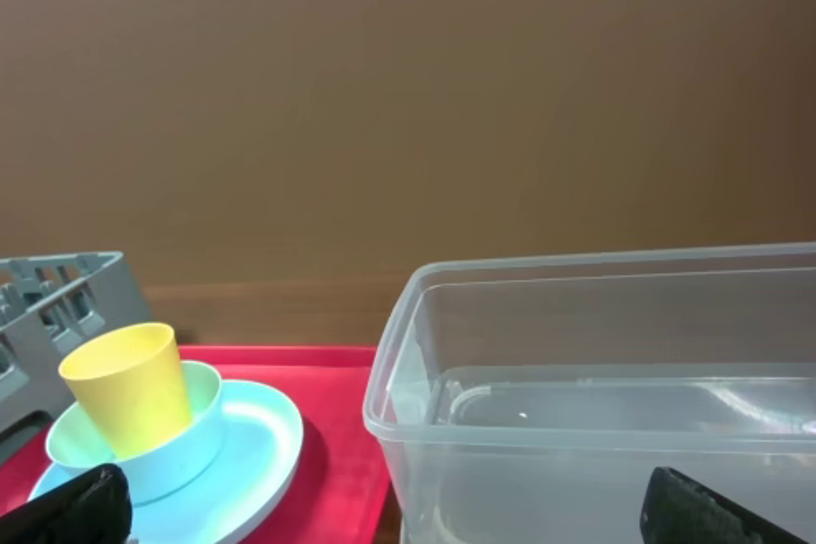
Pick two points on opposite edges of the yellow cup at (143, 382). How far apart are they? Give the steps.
Physical size ~ 6.6 cm
Opposite edges: (86, 411), (181, 364)
Apparent size = sqrt((181 - 86)**2 + (411 - 364)**2) = 106 px
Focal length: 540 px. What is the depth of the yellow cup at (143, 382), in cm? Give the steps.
Distance from the camera = focal length * physical size / apparent size = 540 * 6.6 / 106 = 33.6 cm
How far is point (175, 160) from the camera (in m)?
0.636
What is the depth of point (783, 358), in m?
0.355
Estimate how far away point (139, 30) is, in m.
0.572
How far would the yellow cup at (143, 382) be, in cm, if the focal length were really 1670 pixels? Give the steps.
Distance from the camera = focal length * physical size / apparent size = 1670 * 6.6 / 106 = 104.0 cm
